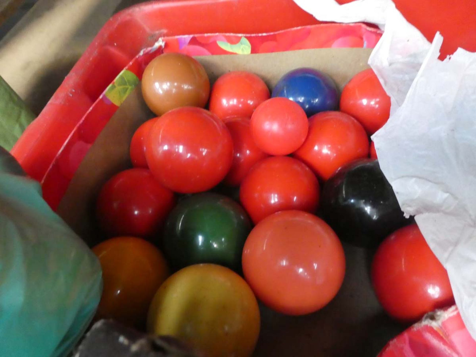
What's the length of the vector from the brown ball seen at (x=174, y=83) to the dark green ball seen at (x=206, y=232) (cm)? Roughly 11.5 cm in a straight line.
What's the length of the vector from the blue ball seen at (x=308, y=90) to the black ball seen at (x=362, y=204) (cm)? Roughly 10.1 cm in a straight line.
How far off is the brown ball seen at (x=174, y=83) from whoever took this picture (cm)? 36.5 cm or so.
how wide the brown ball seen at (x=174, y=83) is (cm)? 4.9 cm wide.
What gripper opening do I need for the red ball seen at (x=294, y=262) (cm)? Looks like 5.6 cm.
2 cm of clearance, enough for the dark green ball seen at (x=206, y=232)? Nope.
